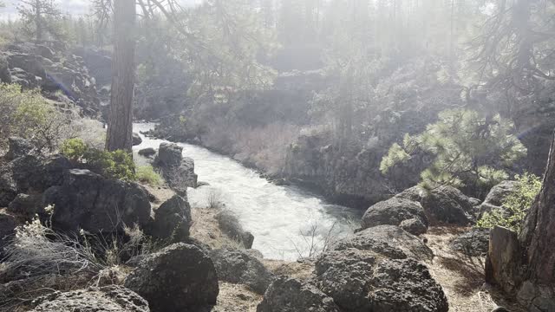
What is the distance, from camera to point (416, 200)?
9.59 meters

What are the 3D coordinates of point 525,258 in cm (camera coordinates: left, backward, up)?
(-295, -454, -122)

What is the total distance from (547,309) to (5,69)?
66.6 feet

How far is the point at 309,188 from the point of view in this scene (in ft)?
81.6

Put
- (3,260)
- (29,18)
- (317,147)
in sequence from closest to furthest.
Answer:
(3,260)
(317,147)
(29,18)

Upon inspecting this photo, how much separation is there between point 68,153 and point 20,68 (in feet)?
59.9

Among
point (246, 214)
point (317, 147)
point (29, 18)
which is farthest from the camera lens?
point (29, 18)

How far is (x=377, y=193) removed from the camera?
2105cm

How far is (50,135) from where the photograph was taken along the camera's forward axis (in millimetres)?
9484

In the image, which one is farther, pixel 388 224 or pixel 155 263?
pixel 388 224

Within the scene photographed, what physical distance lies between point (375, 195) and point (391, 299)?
58.0 feet

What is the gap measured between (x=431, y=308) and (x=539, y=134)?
15967mm

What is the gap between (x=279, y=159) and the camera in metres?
29.4

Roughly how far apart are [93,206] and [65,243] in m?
1.26

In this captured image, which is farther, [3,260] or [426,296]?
[3,260]

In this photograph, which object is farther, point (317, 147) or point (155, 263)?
point (317, 147)

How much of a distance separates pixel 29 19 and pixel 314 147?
1310 inches

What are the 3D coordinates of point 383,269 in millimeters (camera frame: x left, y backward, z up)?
(-1195, -4297, -1274)

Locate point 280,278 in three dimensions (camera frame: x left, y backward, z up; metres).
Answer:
(-0.03, -4.18, -1.34)

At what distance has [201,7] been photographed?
11.1m

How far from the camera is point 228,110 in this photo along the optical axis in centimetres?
4081

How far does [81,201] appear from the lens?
7.11 metres

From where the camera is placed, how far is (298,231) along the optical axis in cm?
1605
